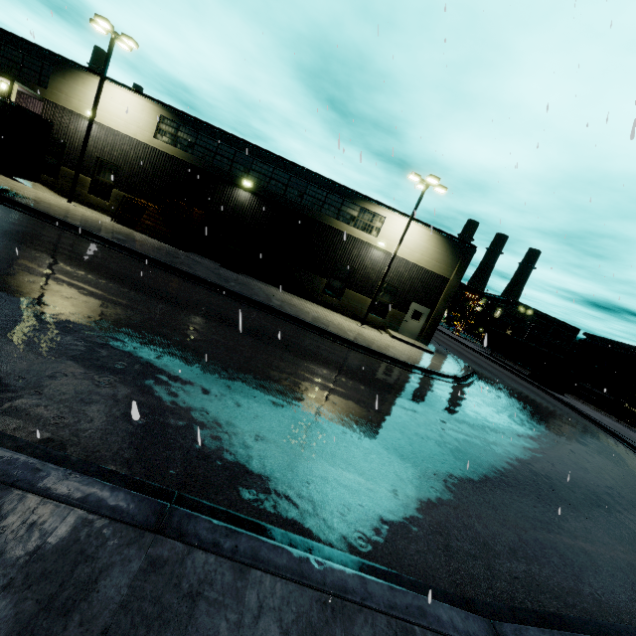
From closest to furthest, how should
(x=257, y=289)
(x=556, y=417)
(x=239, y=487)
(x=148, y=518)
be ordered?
(x=148, y=518), (x=239, y=487), (x=257, y=289), (x=556, y=417)

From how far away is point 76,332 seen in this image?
6023 mm

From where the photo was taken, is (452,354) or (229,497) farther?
(452,354)

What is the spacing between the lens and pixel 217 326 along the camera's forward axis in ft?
31.6

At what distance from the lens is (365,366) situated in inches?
495

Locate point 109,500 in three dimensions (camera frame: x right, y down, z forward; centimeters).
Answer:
(-193, 169, 294)

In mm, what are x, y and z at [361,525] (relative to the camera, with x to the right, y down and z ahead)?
(599, 2871, 4406)

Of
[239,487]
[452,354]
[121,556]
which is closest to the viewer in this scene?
[121,556]

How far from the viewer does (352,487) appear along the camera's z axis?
510 centimetres

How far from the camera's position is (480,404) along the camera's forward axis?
48.0ft

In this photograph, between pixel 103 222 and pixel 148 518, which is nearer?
pixel 148 518

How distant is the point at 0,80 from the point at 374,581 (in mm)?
32143

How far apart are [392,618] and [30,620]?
2901 mm

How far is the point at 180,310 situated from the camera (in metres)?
9.62

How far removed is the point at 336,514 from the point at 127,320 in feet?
20.4

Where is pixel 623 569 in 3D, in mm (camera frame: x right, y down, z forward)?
(5995, 4942, 6238)

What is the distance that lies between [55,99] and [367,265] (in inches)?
891

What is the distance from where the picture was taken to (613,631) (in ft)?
14.5

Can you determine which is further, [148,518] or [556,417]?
[556,417]

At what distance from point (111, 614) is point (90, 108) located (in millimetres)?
27070

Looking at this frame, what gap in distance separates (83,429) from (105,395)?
84 centimetres

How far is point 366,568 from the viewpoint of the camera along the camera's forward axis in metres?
3.69

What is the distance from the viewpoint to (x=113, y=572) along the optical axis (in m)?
2.45
